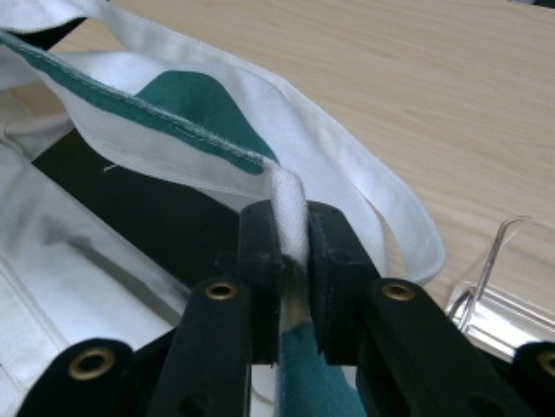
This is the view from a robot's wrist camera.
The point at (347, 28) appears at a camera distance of 37.1 centimetres.
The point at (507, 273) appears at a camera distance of 23.5 centimetres.
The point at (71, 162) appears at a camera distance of 24.0 centimetres.
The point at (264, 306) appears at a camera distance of 7.9 centimetres.
